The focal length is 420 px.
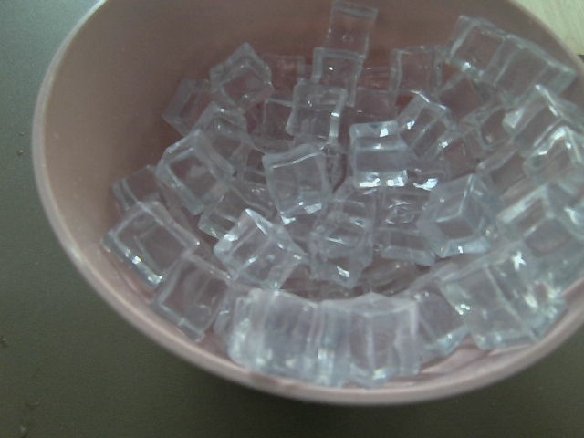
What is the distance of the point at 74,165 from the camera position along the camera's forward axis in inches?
6.02

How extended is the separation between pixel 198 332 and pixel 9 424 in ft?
0.34

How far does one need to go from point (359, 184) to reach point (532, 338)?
9.7 centimetres

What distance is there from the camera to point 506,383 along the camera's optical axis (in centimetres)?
20.1

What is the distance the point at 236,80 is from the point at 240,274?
0.353ft

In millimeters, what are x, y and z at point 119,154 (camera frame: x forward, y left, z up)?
(186, 75, 29)

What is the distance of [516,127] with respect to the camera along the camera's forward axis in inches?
6.58

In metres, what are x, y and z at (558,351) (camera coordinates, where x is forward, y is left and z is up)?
(0.210, -0.132, -0.065)

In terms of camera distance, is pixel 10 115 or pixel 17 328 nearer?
pixel 17 328

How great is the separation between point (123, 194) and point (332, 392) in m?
0.12

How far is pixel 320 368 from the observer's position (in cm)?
11.4

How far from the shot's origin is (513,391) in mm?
199

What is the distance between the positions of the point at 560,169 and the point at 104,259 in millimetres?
157

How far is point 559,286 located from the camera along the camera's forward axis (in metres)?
0.13

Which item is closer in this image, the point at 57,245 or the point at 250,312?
the point at 250,312

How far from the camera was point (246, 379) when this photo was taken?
4.11 inches

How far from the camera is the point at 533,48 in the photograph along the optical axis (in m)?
0.18

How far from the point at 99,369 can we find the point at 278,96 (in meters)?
0.15

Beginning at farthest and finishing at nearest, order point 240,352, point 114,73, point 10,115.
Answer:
point 10,115 > point 114,73 > point 240,352

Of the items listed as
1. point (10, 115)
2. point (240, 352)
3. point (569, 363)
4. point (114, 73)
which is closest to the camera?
point (240, 352)

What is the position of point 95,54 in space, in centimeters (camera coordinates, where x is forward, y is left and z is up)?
(16.9, 7.8, 6.7)

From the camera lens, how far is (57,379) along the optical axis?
7.33 inches

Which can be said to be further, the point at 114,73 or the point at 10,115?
the point at 10,115
